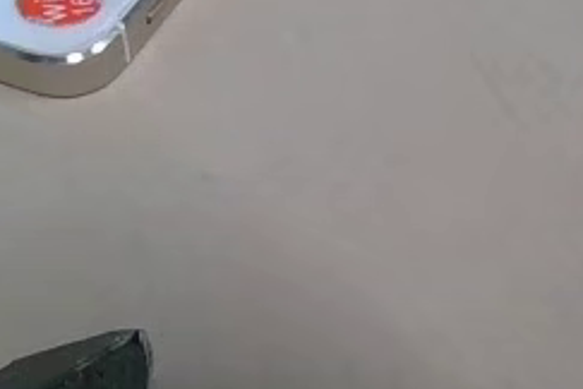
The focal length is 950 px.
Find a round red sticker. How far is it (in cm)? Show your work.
Pixel: (56, 1)
Edges: (15, 2), (101, 2)
Span in pixels = 101 - 15 = 86 px
Physical span ~ 1.1 cm
Depth = focal length * physical span / span in pixels = 950 * 1.1 / 86 = 12.2 cm
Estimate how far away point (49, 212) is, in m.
0.12
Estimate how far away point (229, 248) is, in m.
0.12
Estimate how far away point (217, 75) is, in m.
0.14
